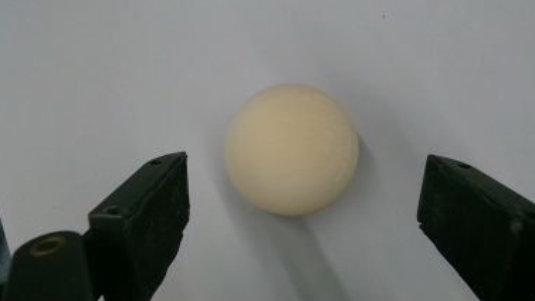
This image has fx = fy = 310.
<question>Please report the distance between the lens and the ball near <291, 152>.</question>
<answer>It's 14.3cm away.</answer>
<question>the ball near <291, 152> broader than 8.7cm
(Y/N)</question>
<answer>N</answer>
